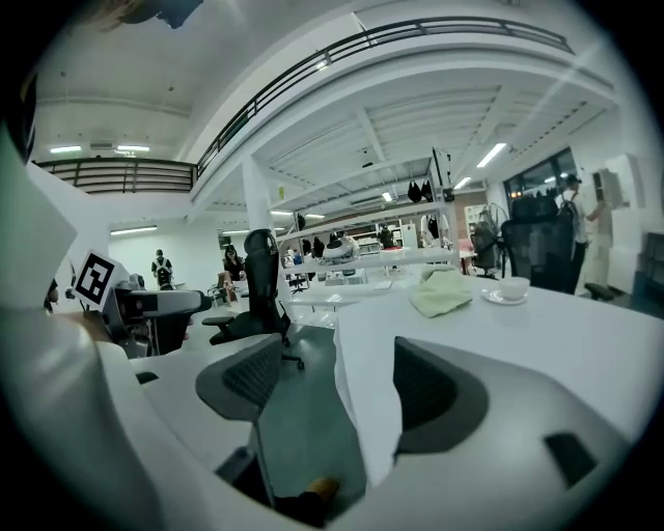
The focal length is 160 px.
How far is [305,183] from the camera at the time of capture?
3.381 meters

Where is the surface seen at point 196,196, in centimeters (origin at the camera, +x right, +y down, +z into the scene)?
(-295.8, -140.3, 256.3)

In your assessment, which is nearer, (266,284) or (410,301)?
(410,301)

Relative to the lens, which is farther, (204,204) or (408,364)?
(204,204)

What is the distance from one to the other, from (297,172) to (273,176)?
564 mm

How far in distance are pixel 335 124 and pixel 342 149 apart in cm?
67.9

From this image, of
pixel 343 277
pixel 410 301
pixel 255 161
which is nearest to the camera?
pixel 410 301

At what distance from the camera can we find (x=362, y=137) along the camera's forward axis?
2.026 m

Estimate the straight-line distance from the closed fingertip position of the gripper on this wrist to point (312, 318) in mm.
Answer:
2161

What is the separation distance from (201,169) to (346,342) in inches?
180.03

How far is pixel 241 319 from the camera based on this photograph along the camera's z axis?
1.001 m

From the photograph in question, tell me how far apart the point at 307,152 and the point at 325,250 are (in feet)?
6.052

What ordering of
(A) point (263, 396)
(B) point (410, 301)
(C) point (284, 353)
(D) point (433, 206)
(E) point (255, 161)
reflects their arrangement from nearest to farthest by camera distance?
(A) point (263, 396)
(B) point (410, 301)
(D) point (433, 206)
(C) point (284, 353)
(E) point (255, 161)

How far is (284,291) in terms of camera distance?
191.8 centimetres

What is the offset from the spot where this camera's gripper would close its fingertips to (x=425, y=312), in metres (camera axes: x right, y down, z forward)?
(0.267, 0.092, 0.286)

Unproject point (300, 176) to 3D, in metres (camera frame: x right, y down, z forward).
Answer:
(-0.734, -1.848, 3.110)

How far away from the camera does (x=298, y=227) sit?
2.276 metres

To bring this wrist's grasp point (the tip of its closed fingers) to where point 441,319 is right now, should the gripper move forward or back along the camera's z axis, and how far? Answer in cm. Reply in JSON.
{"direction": "forward", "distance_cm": 24.6}

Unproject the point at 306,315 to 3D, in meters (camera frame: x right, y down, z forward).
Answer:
(-0.414, 0.817, 2.255)

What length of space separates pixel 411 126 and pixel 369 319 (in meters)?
2.733

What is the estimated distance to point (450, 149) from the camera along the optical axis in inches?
89.93

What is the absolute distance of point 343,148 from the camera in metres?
2.294

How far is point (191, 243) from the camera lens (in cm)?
349.2

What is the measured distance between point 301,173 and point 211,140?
2199 millimetres

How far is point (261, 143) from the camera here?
1.521 meters

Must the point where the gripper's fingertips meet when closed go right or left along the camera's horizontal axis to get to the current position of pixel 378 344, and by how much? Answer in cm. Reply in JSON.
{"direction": "right", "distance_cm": 10.9}
